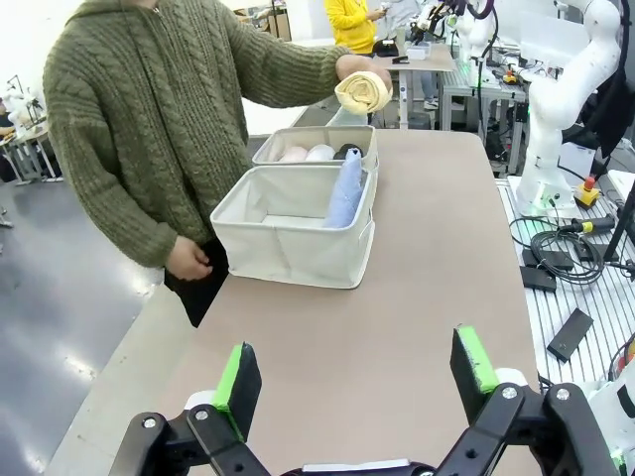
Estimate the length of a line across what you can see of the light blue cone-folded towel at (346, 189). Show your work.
Actual size ≈ 5.5 cm
Edge pixels: (334, 185), (361, 194)
Size in the image = √((361 − 334)² + (194 − 185)²) = 28 px
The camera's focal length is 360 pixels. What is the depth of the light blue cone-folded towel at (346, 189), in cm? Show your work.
Distance = focal length × actual size / size in the image = 360 × 5.5 / 28 = 70.7 cm
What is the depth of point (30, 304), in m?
2.067
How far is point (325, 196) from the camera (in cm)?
81.2
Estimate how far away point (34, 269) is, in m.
2.407
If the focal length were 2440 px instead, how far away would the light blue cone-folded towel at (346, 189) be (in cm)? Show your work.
Distance = focal length × actual size / size in the image = 2440 × 5.5 / 28 = 479.3 cm
